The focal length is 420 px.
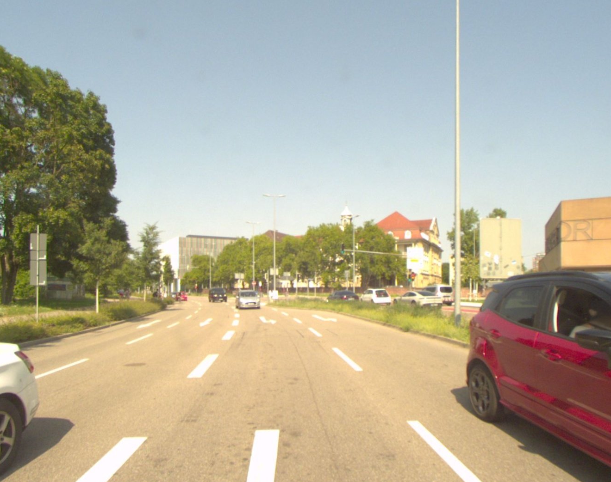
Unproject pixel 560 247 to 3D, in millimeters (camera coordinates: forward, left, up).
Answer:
(32113, -18438, -654)

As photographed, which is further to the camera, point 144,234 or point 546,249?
point 546,249

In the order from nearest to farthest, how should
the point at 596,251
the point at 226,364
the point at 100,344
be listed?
the point at 226,364, the point at 100,344, the point at 596,251

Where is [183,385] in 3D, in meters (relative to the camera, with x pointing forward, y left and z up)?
(7.14, 2.20, -2.59)

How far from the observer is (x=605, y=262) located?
29739 millimetres

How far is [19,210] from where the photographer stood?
27.8m

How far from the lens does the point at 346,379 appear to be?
24.2 feet

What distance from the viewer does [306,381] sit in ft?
23.8

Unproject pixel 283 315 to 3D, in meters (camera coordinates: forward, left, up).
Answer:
(25.27, 1.46, -4.63)

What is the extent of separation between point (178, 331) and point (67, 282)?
1299 inches

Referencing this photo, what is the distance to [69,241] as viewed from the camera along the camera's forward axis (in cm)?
3018

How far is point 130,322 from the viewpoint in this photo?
22721 millimetres

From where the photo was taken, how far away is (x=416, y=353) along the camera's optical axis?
400 inches

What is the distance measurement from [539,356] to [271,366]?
611 centimetres

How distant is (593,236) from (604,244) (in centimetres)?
84

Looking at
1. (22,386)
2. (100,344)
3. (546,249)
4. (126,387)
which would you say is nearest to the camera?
(22,386)

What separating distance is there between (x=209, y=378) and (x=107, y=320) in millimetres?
14209

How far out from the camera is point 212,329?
17395 millimetres

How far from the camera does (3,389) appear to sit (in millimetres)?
3463

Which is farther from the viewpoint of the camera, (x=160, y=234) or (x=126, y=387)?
(x=160, y=234)

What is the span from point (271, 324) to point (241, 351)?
334 inches

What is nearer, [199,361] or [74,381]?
[74,381]

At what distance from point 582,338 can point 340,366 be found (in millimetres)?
5644
